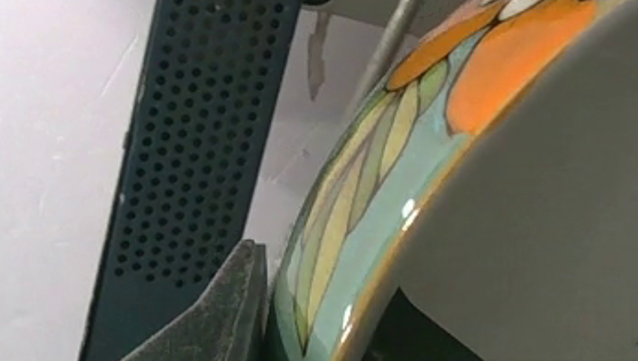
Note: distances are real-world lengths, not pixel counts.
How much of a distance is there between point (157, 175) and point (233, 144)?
26 millimetres

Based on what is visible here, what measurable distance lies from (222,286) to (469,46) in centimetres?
5.0

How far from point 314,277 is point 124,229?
17.0 cm

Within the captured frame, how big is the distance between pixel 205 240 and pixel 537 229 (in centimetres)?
12.7

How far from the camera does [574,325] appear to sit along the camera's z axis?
180 mm

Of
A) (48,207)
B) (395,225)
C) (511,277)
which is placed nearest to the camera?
(395,225)

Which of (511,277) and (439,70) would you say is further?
(511,277)

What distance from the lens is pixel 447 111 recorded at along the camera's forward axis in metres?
0.090

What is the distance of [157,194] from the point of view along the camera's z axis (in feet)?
0.835

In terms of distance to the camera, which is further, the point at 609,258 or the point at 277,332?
the point at 609,258

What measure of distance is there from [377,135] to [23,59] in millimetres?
701

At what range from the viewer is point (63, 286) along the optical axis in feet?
2.628

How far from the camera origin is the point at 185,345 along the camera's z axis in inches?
3.70

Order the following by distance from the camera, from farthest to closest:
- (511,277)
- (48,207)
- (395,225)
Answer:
1. (48,207)
2. (511,277)
3. (395,225)

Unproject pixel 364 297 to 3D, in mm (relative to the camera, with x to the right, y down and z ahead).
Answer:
(5, 13, 88)

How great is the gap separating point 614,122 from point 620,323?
0.166ft

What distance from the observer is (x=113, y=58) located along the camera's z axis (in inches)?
29.28

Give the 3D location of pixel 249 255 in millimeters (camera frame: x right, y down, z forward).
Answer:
(-12, 12, 134)

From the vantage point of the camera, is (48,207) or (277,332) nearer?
(277,332)

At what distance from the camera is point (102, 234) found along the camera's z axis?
0.790m

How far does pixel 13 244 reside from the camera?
0.783 metres

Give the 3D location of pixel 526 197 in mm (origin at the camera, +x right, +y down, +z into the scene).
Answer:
(42, 3, 163)

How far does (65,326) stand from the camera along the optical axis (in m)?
0.813
